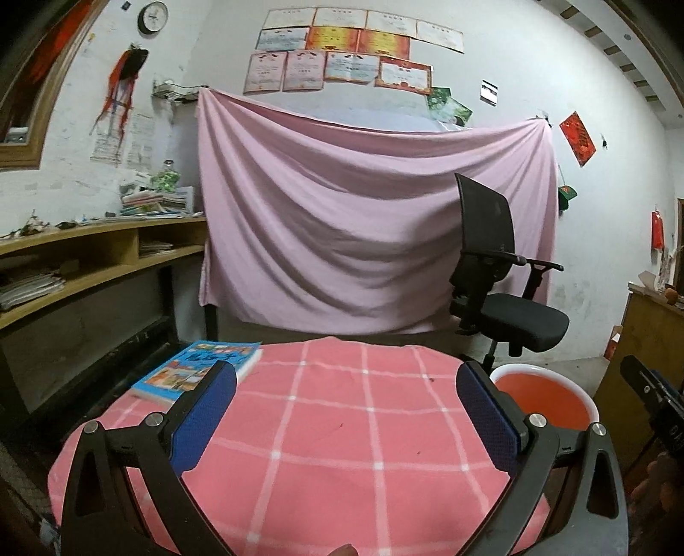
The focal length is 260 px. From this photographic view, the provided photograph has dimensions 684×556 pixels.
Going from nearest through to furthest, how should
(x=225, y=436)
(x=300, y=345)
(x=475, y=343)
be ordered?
1. (x=225, y=436)
2. (x=300, y=345)
3. (x=475, y=343)

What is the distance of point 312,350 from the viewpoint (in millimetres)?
456

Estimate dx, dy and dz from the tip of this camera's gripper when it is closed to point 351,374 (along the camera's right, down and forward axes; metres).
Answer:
(0.013, 0.102, 0.278)

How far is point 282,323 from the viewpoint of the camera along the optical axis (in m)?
1.158

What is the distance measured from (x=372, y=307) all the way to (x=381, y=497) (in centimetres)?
101.0

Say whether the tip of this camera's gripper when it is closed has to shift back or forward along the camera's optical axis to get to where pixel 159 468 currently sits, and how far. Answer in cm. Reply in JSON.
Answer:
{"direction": "back", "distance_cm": 8.8}

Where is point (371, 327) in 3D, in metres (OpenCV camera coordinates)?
(0.131, 0.179, 1.206)

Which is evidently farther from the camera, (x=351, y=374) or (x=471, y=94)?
(x=471, y=94)

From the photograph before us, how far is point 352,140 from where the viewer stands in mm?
1017

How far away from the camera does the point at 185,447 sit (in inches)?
2.38

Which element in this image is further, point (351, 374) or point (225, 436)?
point (351, 374)

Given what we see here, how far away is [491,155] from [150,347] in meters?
1.995

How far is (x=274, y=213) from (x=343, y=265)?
0.380 m

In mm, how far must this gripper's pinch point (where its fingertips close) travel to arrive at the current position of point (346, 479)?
170

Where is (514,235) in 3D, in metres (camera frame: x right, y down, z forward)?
(0.877, -0.278, 1.116)

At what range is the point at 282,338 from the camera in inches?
51.36

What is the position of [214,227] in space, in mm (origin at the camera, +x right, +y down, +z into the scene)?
(-556, -267, 1015)

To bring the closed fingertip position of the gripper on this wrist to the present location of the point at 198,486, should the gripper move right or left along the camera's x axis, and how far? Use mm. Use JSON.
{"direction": "left", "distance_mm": 136}

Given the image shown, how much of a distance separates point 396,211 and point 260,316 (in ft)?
2.502

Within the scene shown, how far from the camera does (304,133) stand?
1001mm

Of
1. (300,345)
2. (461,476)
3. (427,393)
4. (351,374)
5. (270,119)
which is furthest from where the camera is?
(270,119)

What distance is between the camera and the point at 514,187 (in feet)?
3.518

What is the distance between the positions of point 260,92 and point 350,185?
27.12 inches

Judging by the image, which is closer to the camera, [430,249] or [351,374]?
[351,374]

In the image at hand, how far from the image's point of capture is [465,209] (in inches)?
33.85

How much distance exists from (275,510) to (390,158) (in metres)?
1.209

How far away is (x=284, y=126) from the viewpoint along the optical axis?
986 millimetres
